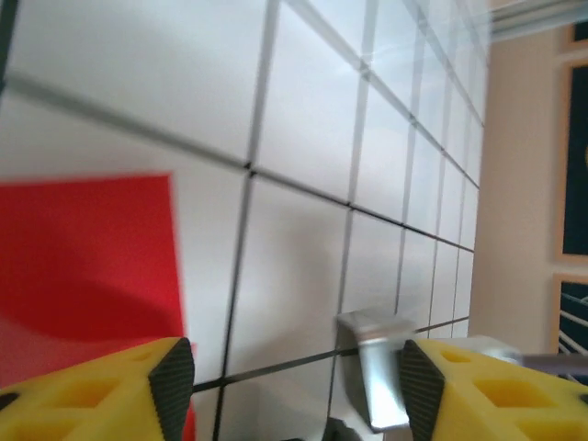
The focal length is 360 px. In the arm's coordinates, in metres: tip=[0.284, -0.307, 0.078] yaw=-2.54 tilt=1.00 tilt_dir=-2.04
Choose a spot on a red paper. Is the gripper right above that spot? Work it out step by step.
Red paper: at (83, 266)
Going straight down, the gripper lands at: (148, 309)
Offset right in the image ≈ -0.022 m
Offset up in the image ≈ 0.019 m
Image right, in the arm's axes = (cos(yaw), sin(yaw)) = (cos(-2.54), sin(-2.54)) = (-0.824, -0.566)
Image up, in the arm's axes = (-sin(yaw), cos(yaw)) = (0.566, -0.824)
Move = offset right × image right + offset up × image up = -0.022 × (-0.824, -0.566) + 0.019 × (0.566, -0.824) = (0.029, -0.003) m
Goal = tip + move = (0.284, -0.307) + (0.029, -0.003) = (0.313, -0.310) m
Length of the move = √(0.029² + (-0.003)²) = 0.029 m
Lined up (within 0.02 m)? 0.029 ≥ 0.02, so no
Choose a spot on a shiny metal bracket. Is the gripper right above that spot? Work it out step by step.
Shiny metal bracket: at (378, 367)
Going straight down, the gripper lands at: (148, 309)
Offset right in the image ≈ 0.052 m
Offset up in the image ≈ -0.023 m
Image right, in the arm's axes = (cos(yaw), sin(yaw)) = (cos(-2.54), sin(-2.54)) = (-0.824, -0.566)
Image up, in the arm's axes = (-sin(yaw), cos(yaw)) = (0.566, -0.824)
Move = offset right × image right + offset up × image up = 0.052 × (-0.824, -0.566) + (-0.023) × (0.566, -0.824) = (-0.056, -0.010) m
Goal = tip + move = (0.284, -0.307) + (-0.056, -0.010) = (0.228, -0.317) m
Length of the move = √((-0.056)² + (-0.010)²) = 0.057 m
Lined up (within 0.02 m)? 0.057 ≥ 0.02, so no
